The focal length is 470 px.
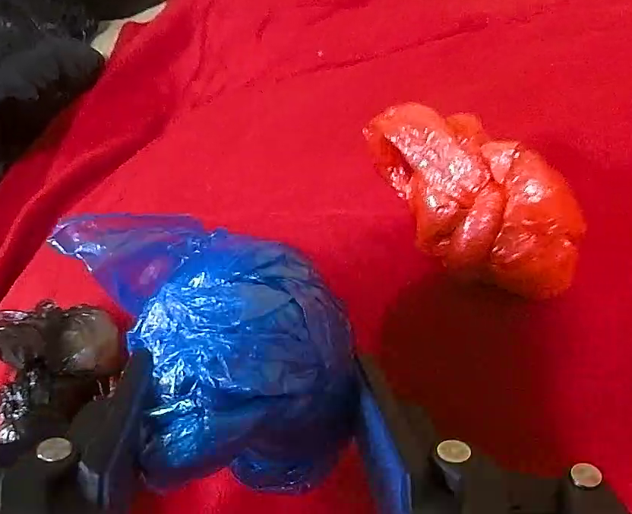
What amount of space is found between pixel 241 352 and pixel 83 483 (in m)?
0.044

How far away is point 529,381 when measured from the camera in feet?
0.524

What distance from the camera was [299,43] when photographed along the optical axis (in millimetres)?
428

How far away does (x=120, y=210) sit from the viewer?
0.396 metres

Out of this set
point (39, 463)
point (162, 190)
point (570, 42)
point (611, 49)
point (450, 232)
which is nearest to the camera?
point (39, 463)

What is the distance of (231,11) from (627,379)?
504 millimetres

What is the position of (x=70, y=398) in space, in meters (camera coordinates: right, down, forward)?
(-0.142, 0.086, 0.240)

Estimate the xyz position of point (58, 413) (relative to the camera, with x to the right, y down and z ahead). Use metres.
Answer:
(-0.146, 0.094, 0.232)

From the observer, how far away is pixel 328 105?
347mm

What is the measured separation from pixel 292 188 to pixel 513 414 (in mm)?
199

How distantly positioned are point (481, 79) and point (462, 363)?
0.193 meters

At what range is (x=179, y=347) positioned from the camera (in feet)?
0.337

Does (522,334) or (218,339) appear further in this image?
(522,334)

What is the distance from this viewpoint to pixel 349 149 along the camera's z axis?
11.83 inches

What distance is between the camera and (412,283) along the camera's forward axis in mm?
214

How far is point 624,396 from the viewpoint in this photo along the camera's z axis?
13.6cm

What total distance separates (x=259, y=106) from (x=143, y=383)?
0.341m

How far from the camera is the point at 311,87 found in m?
0.379

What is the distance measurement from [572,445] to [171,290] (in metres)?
0.143

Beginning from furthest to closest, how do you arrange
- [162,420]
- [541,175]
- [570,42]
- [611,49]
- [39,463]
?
1. [570,42]
2. [611,49]
3. [541,175]
4. [162,420]
5. [39,463]

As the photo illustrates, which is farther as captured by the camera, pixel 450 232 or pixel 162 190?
pixel 162 190

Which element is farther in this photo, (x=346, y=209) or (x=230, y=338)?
(x=346, y=209)

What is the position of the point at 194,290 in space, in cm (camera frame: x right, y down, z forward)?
(-3.0, 0.9, 11.5)
